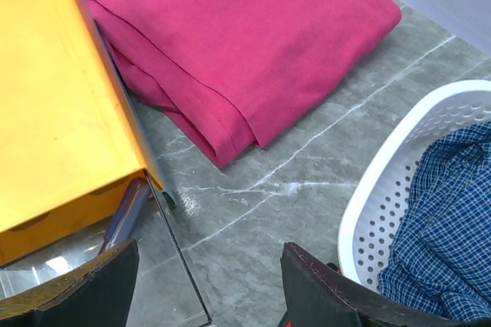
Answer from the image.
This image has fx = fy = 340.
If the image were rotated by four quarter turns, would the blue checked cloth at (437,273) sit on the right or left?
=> right
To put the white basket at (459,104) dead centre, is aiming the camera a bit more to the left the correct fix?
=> no
